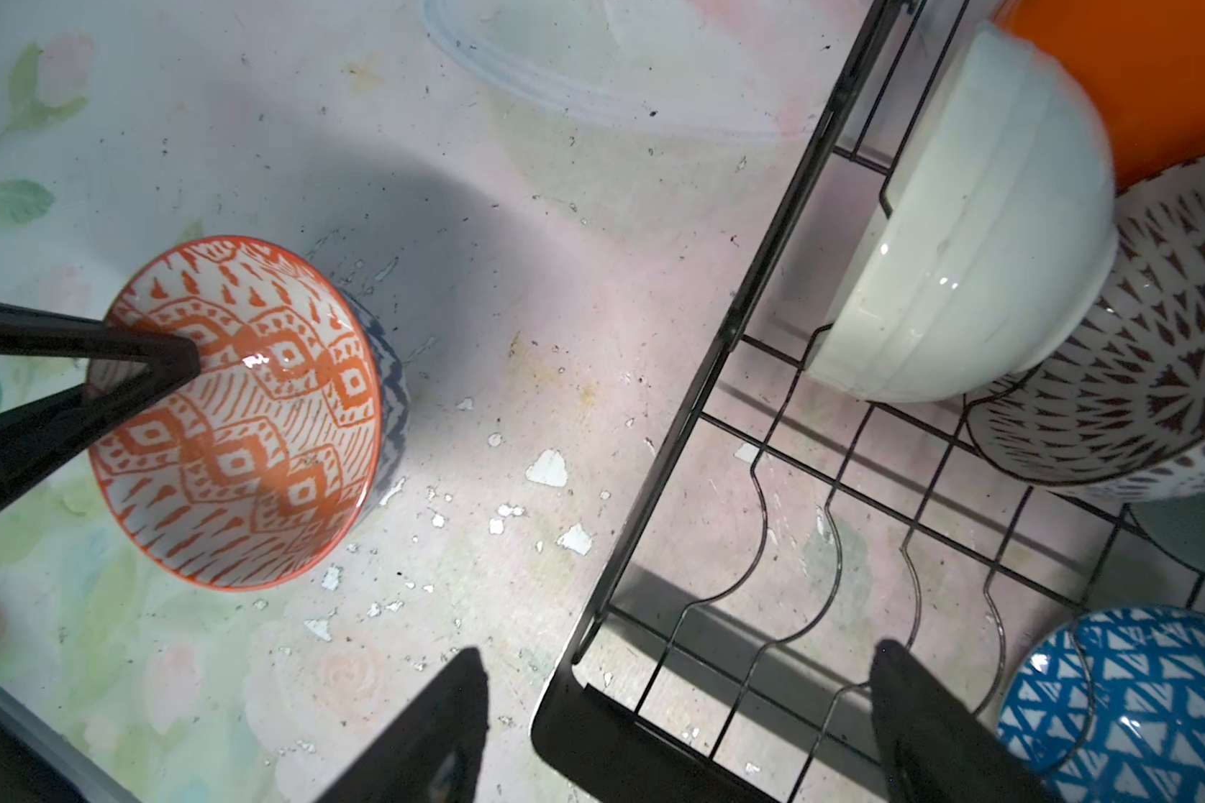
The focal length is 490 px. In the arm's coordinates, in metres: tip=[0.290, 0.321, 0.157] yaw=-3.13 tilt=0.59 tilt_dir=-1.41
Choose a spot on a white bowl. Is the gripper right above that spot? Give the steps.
White bowl: pixel (974, 277)
Going straight down, the gripper lands at: (698, 534)
Gap right in the picture ≈ 0.078 m
Gap up in the picture ≈ 0.083 m
Picture right, in the arm's axes = (cos(yaw), sin(yaw)) = (cos(-3.13), sin(-3.13)) = (-1.000, -0.012)
Picture up, in the arm's axes = (-sin(yaw), cos(yaw)) = (0.012, -1.000)
Move = gap right · picture right + gap up · picture up = 0.078 · (-1.000, -0.012) + 0.083 · (0.012, -1.000) = (-0.077, -0.084) m
Goal = tip + move = (0.290, 0.321) + (-0.077, -0.084) = (0.213, 0.237) m
Length of the move = √((-0.077)² + (-0.084)²) = 0.114 m
Lined up (within 0.02 m)? 0.114 ≥ 0.02, so no
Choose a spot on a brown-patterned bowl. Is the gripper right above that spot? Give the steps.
Brown-patterned bowl: pixel (1195, 379)
Going straight down, the gripper lands at: (698, 534)
Gap right in the picture ≈ 0.177 m
Gap up in the picture ≈ 0.064 m
Picture right, in the arm's axes = (cos(yaw), sin(yaw)) = (cos(-3.13), sin(-3.13)) = (-1.000, -0.012)
Picture up, in the arm's axes = (-sin(yaw), cos(yaw)) = (0.012, -1.000)
Move = gap right · picture right + gap up · picture up = 0.177 · (-1.000, -0.012) + 0.064 · (0.012, -1.000) = (-0.176, -0.066) m
Goal = tip + move = (0.290, 0.321) + (-0.176, -0.066) = (0.114, 0.255) m
Length of the move = √((-0.176)² + (-0.066)²) = 0.188 m
Lined up (within 0.02 m)? 0.188 ≥ 0.02, so no
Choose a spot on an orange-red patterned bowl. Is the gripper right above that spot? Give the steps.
Orange-red patterned bowl: pixel (236, 474)
Going straight down, the gripper lands at: (698, 534)
Gap right in the picture ≈ -0.193 m
Gap up in the picture ≈ 0.027 m
Picture right, in the arm's axes = (cos(yaw), sin(yaw)) = (cos(-3.13), sin(-3.13)) = (-1.000, -0.012)
Picture up, in the arm's axes = (-sin(yaw), cos(yaw)) = (0.012, -1.000)
Move = gap right · picture right + gap up · picture up = -0.193 · (-1.000, -0.012) + 0.027 · (0.012, -1.000) = (0.193, -0.025) m
Goal = tip + move = (0.290, 0.321) + (0.193, -0.025) = (0.483, 0.296) m
Length of the move = √(0.193² + (-0.025)²) = 0.195 m
Lined up (within 0.02 m)? 0.195 ≥ 0.02, so no
